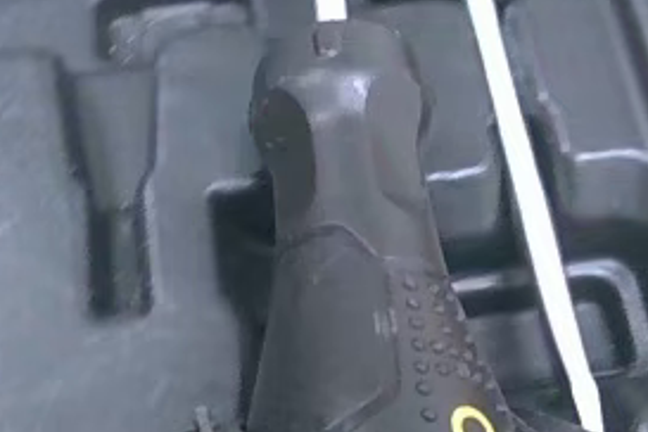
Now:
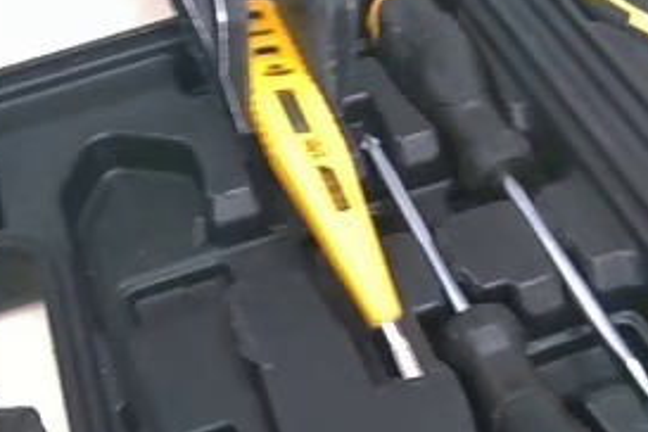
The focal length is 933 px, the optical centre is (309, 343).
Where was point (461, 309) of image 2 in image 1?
hidden
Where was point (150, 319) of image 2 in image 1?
out of view
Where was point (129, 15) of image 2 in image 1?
out of view
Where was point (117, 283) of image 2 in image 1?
out of view
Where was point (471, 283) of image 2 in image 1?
hidden
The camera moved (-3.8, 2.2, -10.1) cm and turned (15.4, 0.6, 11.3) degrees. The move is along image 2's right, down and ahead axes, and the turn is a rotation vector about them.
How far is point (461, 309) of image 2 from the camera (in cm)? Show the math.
In image 1: hidden, so can't triangulate
Estimated depth: about 22.0 cm
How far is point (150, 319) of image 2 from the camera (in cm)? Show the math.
In image 1: out of view, so can't triangulate
Estimated depth: about 24.2 cm
